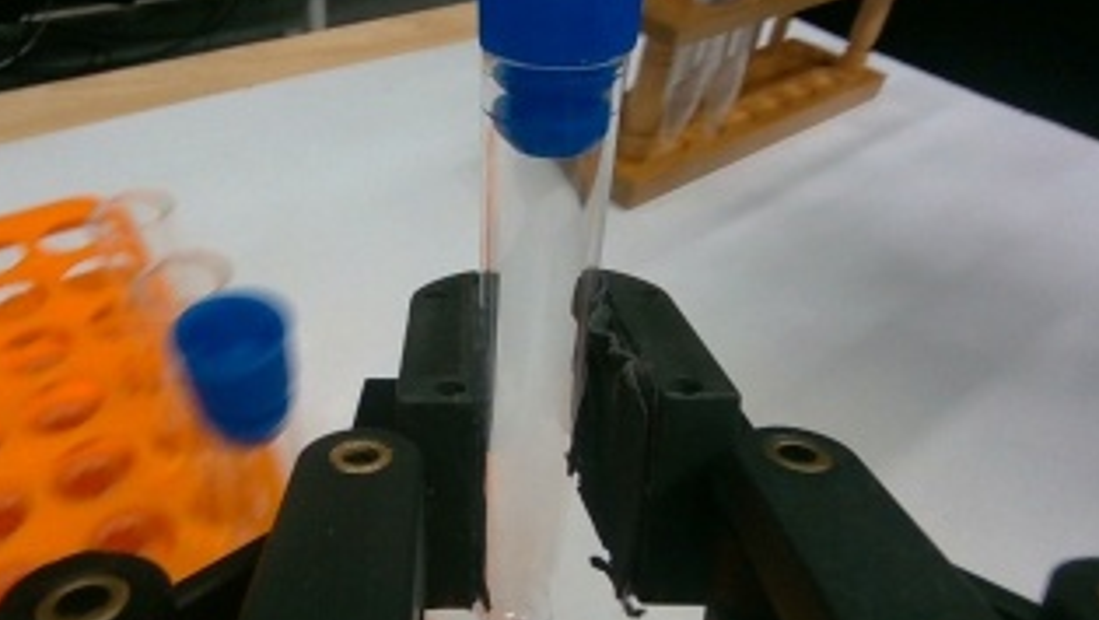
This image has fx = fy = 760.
1. So in this shot, is the wooden rack at pixel (x=810, y=82) right or left of the blue cap at pixel (x=232, y=324)?
right
2. Would a 3cm gap between the fingers be too small for the blue cap at pixel (x=232, y=324)? Reply YES or NO.
NO
3. which direction in depth does the wooden rack at pixel (x=810, y=82) travel to get to the blue cap at pixel (x=232, y=324): farther from the camera or closer to it?
closer
4. Which vertical direction in the frame gets the blue cap at pixel (x=232, y=324) over to the wooden rack at pixel (x=810, y=82)?
up
